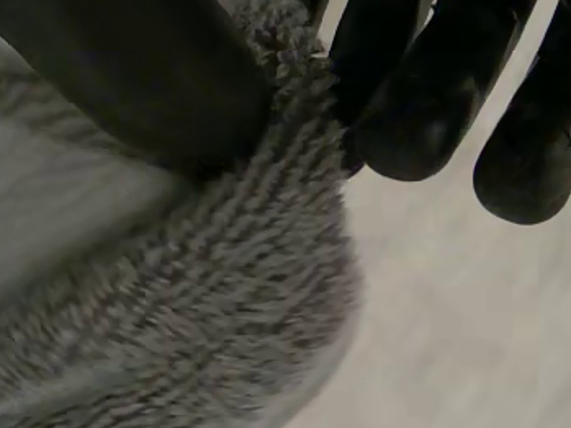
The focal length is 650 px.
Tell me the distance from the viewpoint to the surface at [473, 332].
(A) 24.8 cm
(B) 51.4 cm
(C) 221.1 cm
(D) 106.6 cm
B
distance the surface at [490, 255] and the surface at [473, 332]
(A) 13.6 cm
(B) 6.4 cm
B
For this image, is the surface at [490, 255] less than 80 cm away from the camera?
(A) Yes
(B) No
A
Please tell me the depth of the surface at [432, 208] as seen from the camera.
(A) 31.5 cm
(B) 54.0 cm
B
